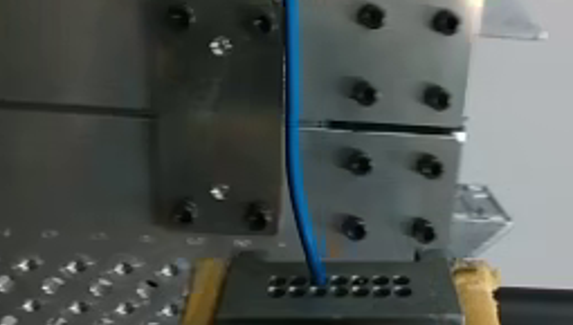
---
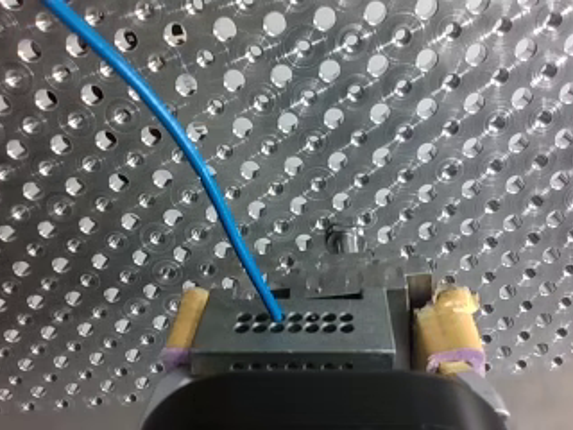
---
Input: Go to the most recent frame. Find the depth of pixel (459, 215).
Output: 252 mm
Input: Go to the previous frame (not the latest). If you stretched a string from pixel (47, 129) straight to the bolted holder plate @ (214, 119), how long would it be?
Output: 67 mm
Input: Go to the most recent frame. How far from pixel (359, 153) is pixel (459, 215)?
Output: 58 mm
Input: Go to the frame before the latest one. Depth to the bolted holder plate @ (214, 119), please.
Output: 273 mm
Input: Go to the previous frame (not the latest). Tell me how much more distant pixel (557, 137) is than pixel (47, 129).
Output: 46 mm
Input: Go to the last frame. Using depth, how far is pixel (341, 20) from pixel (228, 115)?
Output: 61 mm
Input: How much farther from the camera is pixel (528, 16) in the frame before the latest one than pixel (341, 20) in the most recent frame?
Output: 66 mm
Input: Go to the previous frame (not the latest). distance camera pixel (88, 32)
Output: 268 mm
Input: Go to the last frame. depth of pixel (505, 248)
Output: 258 mm
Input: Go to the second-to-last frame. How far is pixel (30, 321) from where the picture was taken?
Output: 306 mm
